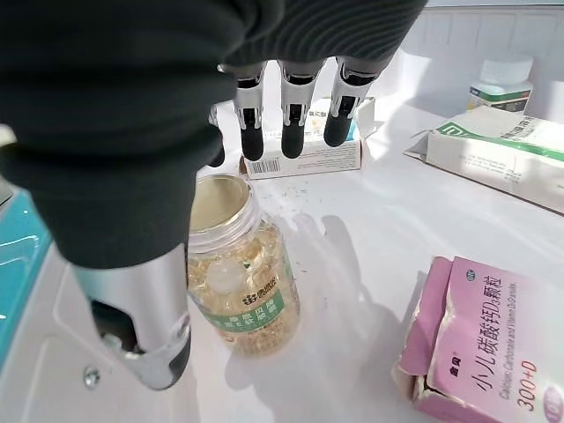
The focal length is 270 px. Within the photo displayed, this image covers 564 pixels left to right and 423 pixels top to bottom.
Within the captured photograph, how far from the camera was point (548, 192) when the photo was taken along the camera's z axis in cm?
20.0

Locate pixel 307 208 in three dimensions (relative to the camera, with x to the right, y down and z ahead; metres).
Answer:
(0.028, -0.006, 0.254)

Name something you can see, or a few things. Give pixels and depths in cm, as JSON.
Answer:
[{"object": "pink medicine box", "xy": [484, 338], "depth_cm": 11.6}]

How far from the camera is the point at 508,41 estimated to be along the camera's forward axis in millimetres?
257

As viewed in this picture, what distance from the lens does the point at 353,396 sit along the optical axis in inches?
5.45

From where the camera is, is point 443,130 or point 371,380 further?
point 443,130

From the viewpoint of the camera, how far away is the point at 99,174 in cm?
4.9

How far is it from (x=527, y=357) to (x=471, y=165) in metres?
0.178

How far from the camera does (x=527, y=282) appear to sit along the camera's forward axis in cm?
13.4

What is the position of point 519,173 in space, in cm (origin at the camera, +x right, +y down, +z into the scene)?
(18.9, -3.3, 21.2)

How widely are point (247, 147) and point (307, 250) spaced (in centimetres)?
9.8

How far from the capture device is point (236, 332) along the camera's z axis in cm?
13.9

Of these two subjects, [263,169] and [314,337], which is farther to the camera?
[263,169]

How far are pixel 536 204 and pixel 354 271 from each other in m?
0.155

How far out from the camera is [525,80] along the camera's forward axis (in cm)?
25.8

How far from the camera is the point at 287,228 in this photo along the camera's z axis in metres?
0.238

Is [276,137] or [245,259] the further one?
[276,137]

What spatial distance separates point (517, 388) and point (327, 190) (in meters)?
0.193
